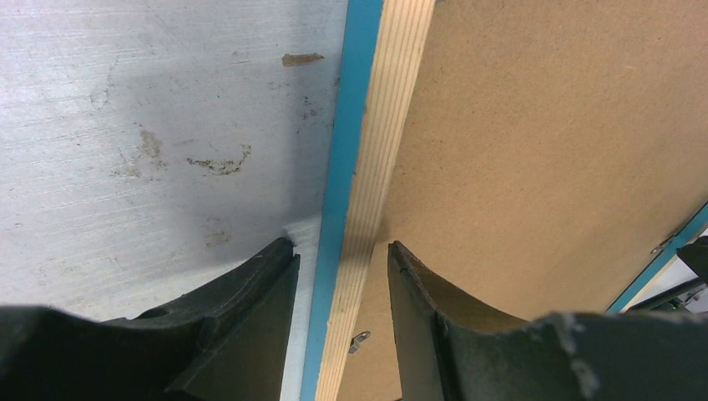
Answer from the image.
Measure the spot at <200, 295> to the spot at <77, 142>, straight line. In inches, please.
It's about 2.2 inches.
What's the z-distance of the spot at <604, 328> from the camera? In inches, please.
Estimated at 1.2 inches.
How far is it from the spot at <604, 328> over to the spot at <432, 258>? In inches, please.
My estimate is 6.2 inches.
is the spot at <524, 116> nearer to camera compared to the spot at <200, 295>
no
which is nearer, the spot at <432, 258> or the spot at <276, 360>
The spot at <276, 360>, I think.
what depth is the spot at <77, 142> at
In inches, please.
Depth: 3.8 inches.
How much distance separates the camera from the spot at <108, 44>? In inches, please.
About 3.4 inches.
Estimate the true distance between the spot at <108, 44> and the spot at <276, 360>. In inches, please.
Approximately 3.9 inches.
